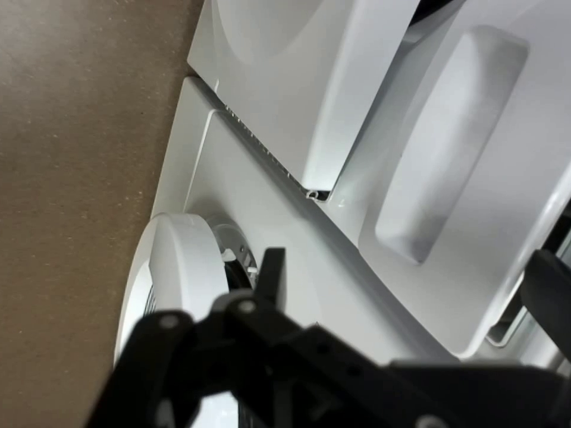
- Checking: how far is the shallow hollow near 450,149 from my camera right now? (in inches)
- 8.4 inches
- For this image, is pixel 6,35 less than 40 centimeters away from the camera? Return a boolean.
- False
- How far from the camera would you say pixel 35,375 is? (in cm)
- 95.8 centimeters
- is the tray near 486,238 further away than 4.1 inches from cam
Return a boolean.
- True
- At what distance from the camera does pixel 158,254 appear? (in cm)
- 42.1 centimeters
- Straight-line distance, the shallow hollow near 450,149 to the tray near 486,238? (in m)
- 0.055 meters
